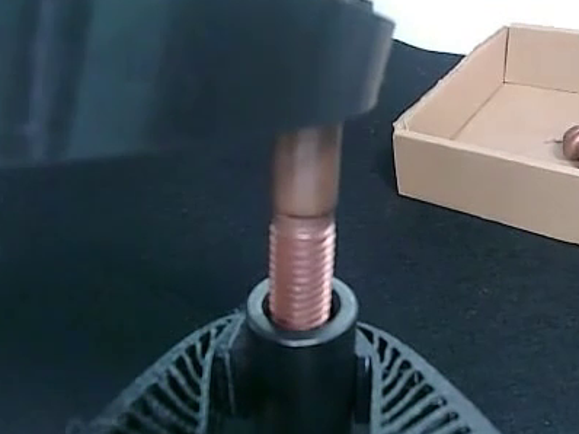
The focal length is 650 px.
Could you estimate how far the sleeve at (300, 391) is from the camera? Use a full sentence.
The camera is separated from the sleeve at (300, 391) by 110 mm.

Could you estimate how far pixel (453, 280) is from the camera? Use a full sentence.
The camera is separated from pixel (453, 280) by 299 mm.

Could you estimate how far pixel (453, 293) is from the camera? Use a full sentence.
The camera is separated from pixel (453, 293) by 292 mm.

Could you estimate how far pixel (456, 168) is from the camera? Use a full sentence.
The camera is separated from pixel (456, 168) by 317 mm.

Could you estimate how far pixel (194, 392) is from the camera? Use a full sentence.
The camera is separated from pixel (194, 392) by 106 mm.

